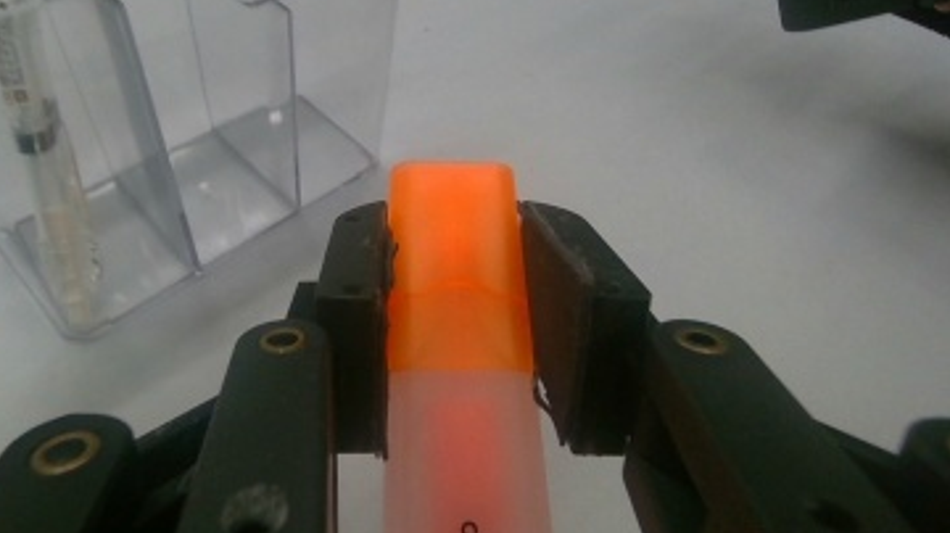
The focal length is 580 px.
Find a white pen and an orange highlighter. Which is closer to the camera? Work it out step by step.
White pen: pixel (9, 32), depth ~ 10.2 cm
Orange highlighter: pixel (468, 510), depth ~ 6.9 cm
Comparison: 6.9 < 10.2
Closer to the camera: orange highlighter
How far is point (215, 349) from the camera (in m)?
0.174
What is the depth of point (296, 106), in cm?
17.0
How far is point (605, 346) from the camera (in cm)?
7.5
